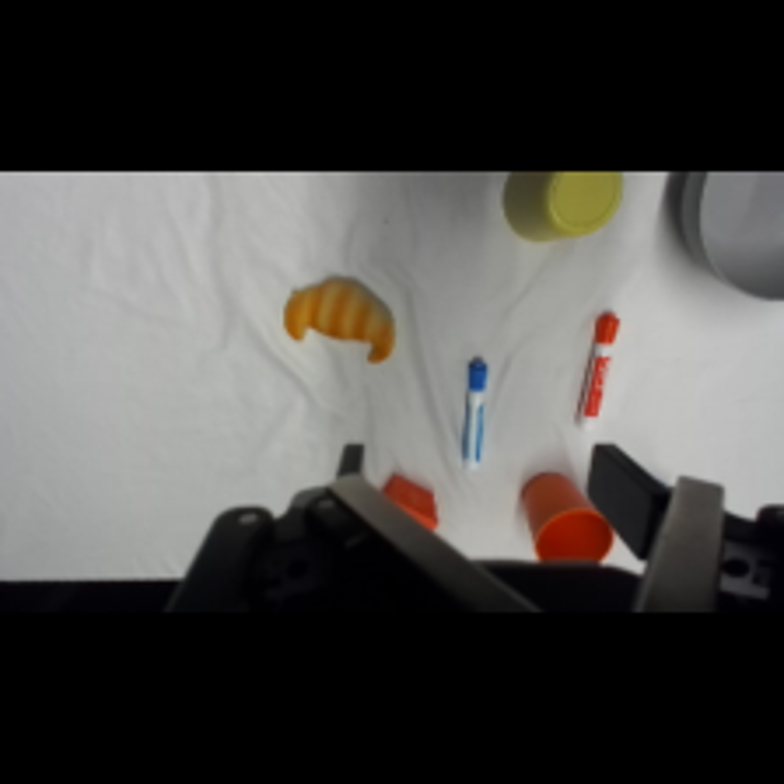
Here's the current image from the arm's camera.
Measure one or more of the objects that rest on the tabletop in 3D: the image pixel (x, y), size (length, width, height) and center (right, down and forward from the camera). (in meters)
- toy croissant: [337, 309], [0.108, 0.071, 0.027], [-0.045, -0.072, 0.412] m

